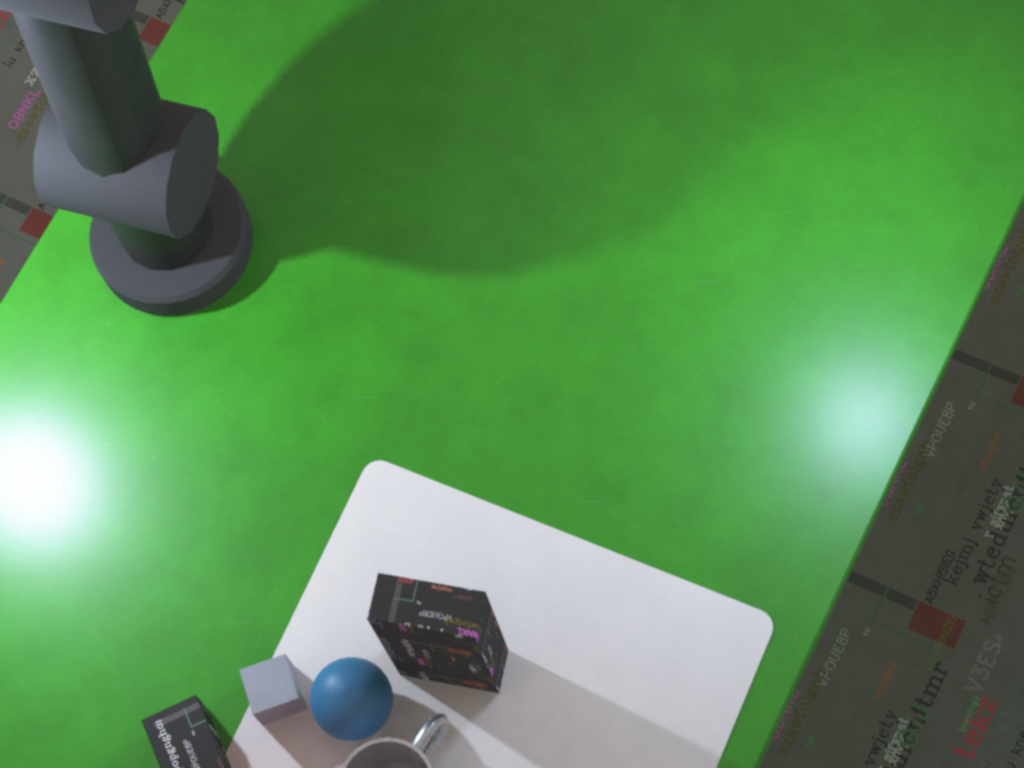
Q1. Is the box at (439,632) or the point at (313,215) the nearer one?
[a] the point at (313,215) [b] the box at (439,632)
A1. b

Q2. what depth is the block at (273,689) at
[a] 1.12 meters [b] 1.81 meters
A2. b

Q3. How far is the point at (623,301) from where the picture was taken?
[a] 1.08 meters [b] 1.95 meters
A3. b

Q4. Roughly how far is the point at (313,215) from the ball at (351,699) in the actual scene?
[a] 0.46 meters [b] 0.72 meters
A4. a

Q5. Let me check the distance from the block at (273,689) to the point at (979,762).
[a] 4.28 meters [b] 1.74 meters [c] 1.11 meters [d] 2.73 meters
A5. c

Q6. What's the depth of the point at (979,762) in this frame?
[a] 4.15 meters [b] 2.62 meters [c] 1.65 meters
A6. b

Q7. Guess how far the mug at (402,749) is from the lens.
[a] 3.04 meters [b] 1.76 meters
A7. b

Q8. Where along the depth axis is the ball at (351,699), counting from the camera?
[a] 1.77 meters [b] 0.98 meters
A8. a

